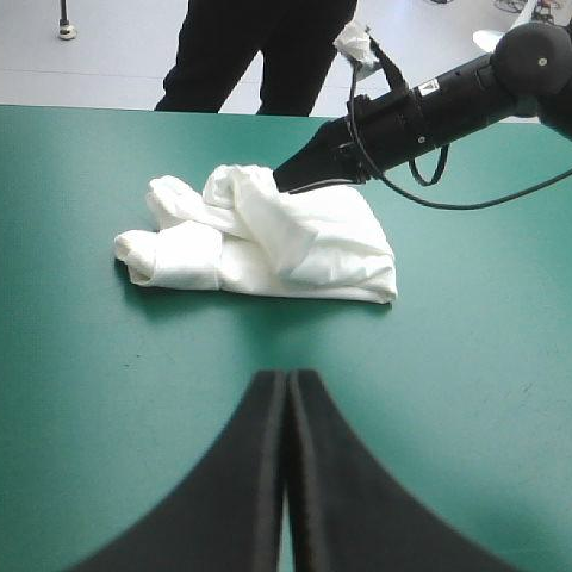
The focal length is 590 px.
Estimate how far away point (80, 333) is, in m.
0.529
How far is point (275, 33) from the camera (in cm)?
143.0
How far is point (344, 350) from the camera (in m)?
0.572
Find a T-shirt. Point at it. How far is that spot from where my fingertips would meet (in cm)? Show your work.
Where the fingertips would meet: at (292, 411), depth ≈ 12.0 cm
T-shirt: at (302, 246), depth ≈ 57.4 cm
Forward = object depth - fingertip depth = 57.4 - 12.0 = 45.4 cm
Right of the fingertips ≈ 1.5 cm
Down from the fingertips ≈ -4.2 cm
Total distance = sqrt(forward^2 + right^2 + down^2) = sqrt(45.4^2 + 1.5^2 + (-4.2)^2) = 45.6 cm
